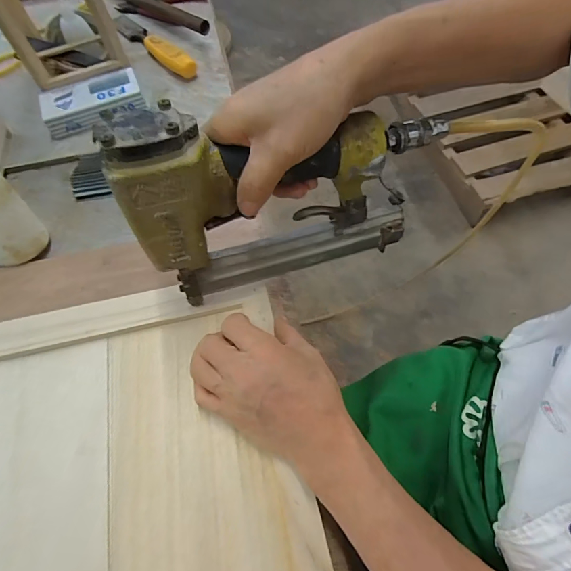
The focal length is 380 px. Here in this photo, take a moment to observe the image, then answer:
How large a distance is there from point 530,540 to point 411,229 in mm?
1122

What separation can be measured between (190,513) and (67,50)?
0.606 meters

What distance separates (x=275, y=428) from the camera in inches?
10.65

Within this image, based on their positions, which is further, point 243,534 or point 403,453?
point 403,453

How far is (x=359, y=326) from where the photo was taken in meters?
1.062

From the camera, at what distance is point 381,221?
354 millimetres

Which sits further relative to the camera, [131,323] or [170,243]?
[131,323]

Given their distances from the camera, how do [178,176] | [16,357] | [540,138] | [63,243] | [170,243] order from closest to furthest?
[178,176] → [170,243] → [16,357] → [63,243] → [540,138]

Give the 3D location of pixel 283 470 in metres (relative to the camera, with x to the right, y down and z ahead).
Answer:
(-0.002, 0.140, 0.290)

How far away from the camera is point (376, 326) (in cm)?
106.2

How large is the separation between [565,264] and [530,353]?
1.127m

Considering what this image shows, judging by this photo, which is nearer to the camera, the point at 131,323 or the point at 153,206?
the point at 153,206

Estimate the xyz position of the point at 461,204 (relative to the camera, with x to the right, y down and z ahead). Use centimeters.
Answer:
(57.3, -26.4, 124.7)

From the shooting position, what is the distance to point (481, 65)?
262mm

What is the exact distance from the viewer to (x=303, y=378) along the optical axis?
0.273 metres

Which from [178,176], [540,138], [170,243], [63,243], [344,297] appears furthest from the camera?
[540,138]

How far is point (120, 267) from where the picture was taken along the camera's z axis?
15.83 inches

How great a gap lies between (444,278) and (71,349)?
1004 millimetres

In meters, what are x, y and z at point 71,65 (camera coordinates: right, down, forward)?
(-0.303, -0.311, 0.541)

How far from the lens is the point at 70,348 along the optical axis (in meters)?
0.346

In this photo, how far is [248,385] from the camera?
272mm

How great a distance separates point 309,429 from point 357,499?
0.165ft

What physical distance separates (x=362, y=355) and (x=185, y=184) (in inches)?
34.69
